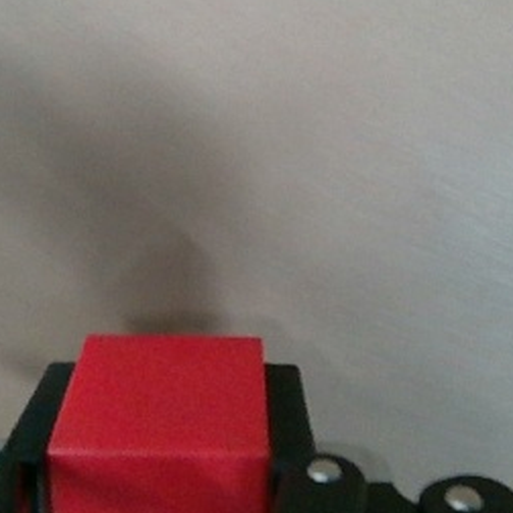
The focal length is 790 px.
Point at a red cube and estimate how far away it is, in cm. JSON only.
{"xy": [159, 450], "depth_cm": 11.6}
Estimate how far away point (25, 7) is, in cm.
16.6
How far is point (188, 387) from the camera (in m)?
0.13
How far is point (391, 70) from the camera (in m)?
0.17
